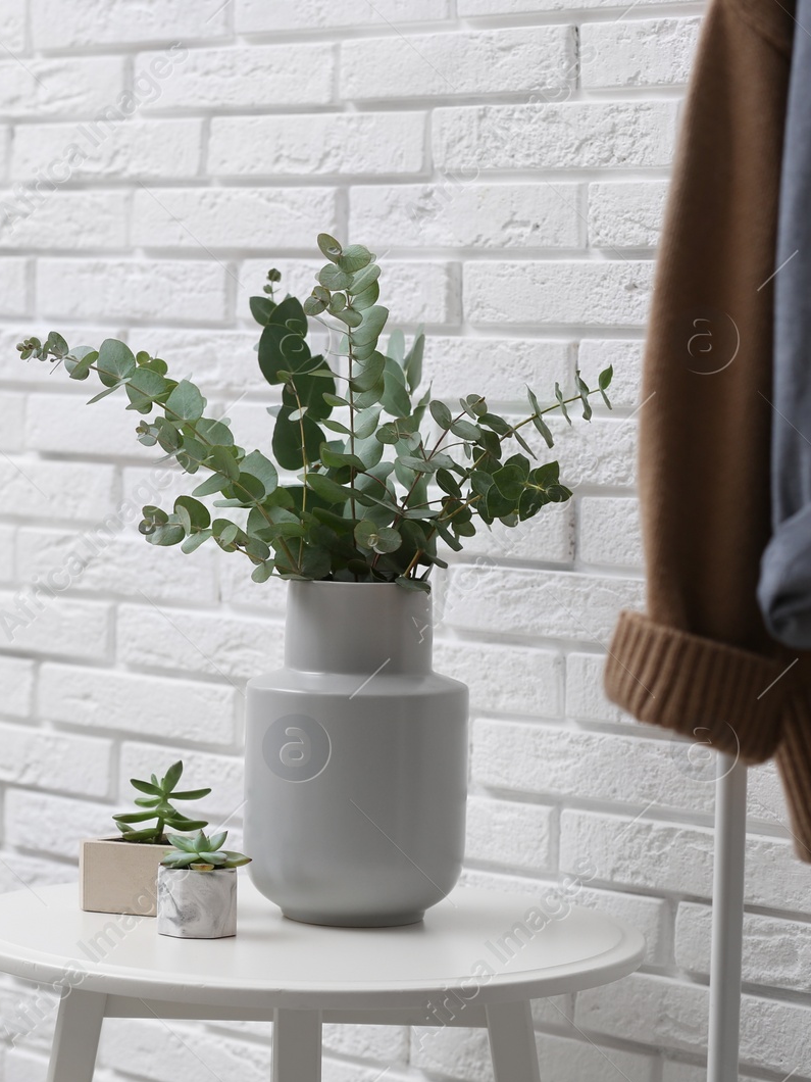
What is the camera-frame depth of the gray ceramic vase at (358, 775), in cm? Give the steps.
Edge pixels: (360, 582), (352, 927)
Real size across the view ≈ 23.2 cm
Size in pixels = √((360 - 352)² + (927 - 582)²) = 345 px
Focal length ≈ 3660 px
Depth = focal length · real size / size in pixels = 3660 · 23.2 / 345 = 246.1 cm
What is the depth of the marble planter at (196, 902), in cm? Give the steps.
Edge pixels: (156, 901), (236, 901)
Real size across the view ≈ 5.4 cm
Size in pixels = 236 - 156 = 80 px
Depth = focal length · real size / size in pixels = 3660 · 5.4 / 80 = 247.1 cm
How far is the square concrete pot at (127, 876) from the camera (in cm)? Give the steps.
Edge pixels: (81, 848), (174, 848)
Real size across the view ≈ 6.4 cm
Size in pixels = 174 - 81 = 93 px
Depth = focal length · real size / size in pixels = 3660 · 6.4 / 93 = 251.9 cm
